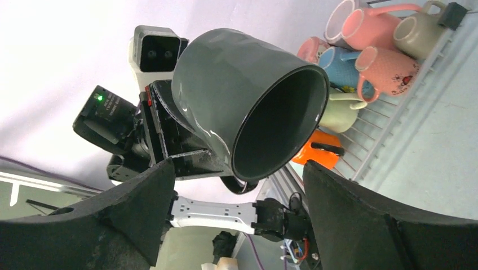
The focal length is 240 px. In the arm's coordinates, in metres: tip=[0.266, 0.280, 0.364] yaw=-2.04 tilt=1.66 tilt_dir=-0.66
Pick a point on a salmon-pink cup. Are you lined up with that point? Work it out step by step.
Salmon-pink cup: pixel (385, 67)
Where the gripper would land, going straight down: (238, 162)
Error right in the picture ≈ 0.051 m
Error up in the picture ≈ 0.268 m
Picture right, in the arm's axes = (cos(yaw), sin(yaw)) = (cos(-2.04), sin(-2.04)) = (-0.452, -0.892)
Picture up, in the arm's axes = (-sin(yaw), cos(yaw)) = (0.892, -0.452)
Move = error right × picture right + error up × picture up = 0.051 × (-0.452, -0.892) + 0.268 × (0.892, -0.452) = (0.216, -0.167) m
Goal = tip + move = (0.266, 0.280) + (0.216, -0.167) = (0.482, 0.113) m
Length of the move = √(0.216² + (-0.167)²) = 0.273 m
Lined up (within 0.02 m)? 0.273 ≥ 0.02, so no
